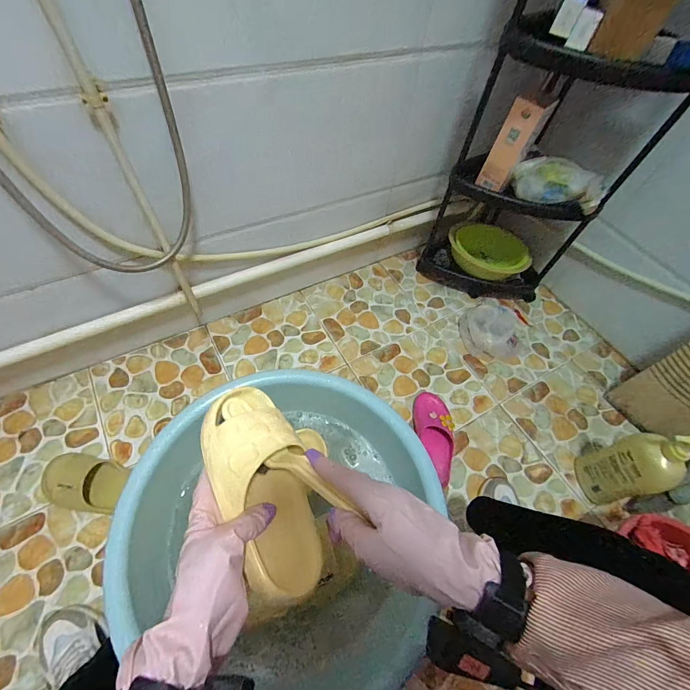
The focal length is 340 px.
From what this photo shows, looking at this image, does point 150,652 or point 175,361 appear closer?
point 150,652

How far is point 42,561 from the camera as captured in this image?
2.221 feet

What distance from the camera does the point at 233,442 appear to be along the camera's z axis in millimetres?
369

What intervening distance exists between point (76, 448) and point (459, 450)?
89.9cm

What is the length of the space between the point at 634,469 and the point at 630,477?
2.2 centimetres

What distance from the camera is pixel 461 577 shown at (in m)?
0.28

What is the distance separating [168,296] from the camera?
0.83m

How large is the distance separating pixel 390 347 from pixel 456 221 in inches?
16.29

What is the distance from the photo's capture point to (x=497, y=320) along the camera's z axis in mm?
960

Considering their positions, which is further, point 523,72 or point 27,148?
point 523,72

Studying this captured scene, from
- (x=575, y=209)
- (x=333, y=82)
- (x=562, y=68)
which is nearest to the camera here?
(x=562, y=68)

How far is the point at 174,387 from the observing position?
886mm

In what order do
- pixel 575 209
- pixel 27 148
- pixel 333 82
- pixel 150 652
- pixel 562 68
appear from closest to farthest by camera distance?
pixel 150 652 → pixel 27 148 → pixel 562 68 → pixel 333 82 → pixel 575 209

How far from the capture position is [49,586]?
2.153ft

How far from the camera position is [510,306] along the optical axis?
3.581ft

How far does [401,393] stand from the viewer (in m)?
0.93

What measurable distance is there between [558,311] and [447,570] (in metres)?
1.05

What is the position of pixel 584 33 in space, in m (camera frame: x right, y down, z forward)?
(0.375, -0.487, 0.539)

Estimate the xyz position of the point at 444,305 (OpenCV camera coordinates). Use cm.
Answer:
(31.9, -12.7, 110.2)

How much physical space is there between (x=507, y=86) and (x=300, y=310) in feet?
2.33

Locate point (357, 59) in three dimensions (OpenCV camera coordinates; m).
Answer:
(0.024, -0.560, 0.675)

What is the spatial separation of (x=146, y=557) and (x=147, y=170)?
0.59m

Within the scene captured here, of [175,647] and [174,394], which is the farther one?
[174,394]
